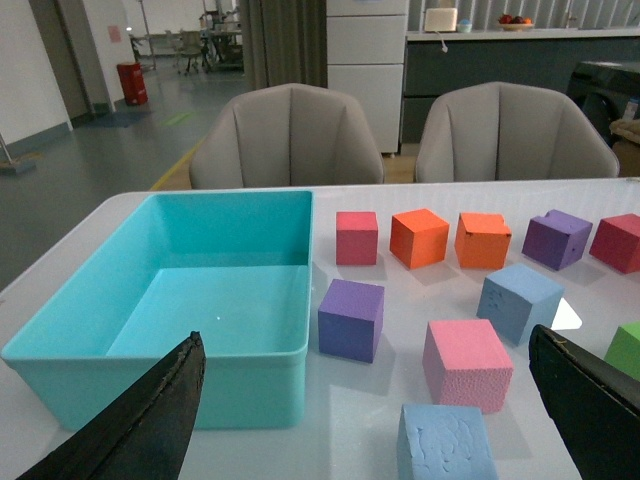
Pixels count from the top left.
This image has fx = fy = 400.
Operator: Does a 9.3 cm opening suffice to grasp the pink cube at 356,227 across its width? Return a boolean.
Robot: true
Operator: Which is farther away in this picture, the pink cube at 356,227 or the purple cube at 352,307?
Robot: pink cube
Operator: What's the depth to the turquoise bin at 212,264? [cm] No need to be exact. Number only.
Robot: 60
